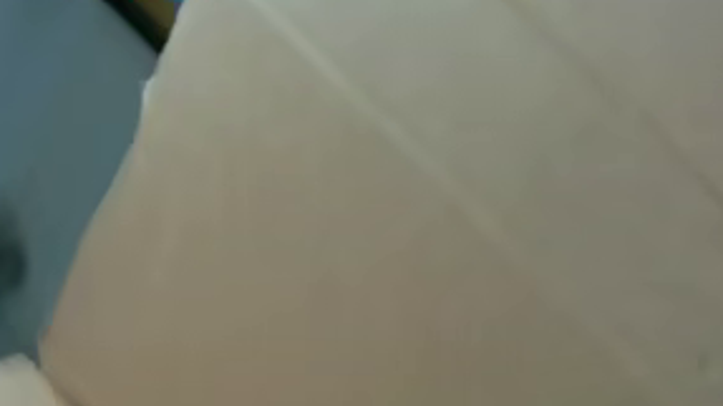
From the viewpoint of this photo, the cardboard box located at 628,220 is 61 cm away.
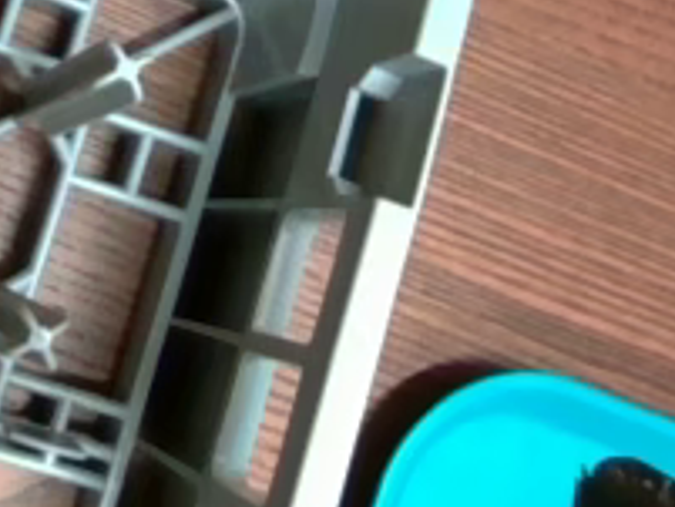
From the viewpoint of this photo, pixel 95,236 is 29 cm away.
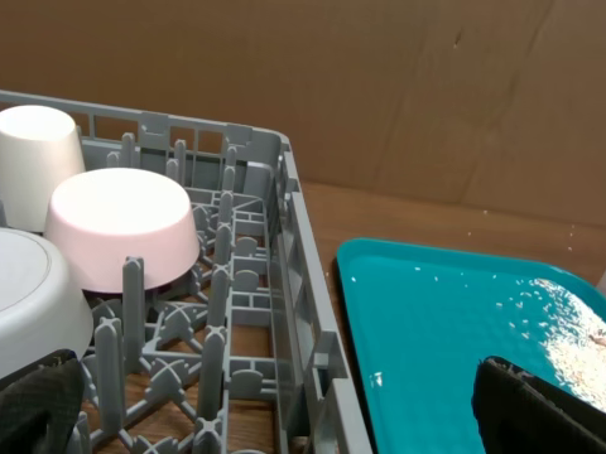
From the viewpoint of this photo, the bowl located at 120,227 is 27 cm away.
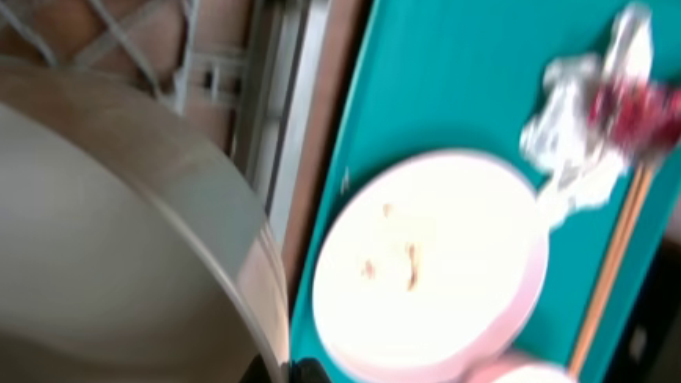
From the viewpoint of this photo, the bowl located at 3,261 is 13 cm away.
